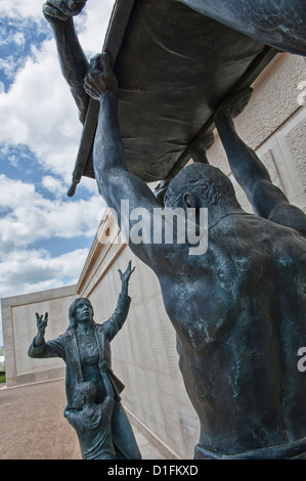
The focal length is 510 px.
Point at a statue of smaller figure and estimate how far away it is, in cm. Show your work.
Location: (91, 365)
Edges: (79, 298), (116, 457)
Span in the image = √((116 − 79)² + (457 − 298)²) = 163 px
Actual span ≈ 150.0 cm
Depth = focal length × actual span / span in the image = 510 × 150.0 / 163 = 469.3 cm
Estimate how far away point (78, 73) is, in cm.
243.5
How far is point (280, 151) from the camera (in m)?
3.577
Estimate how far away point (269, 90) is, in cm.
365.8
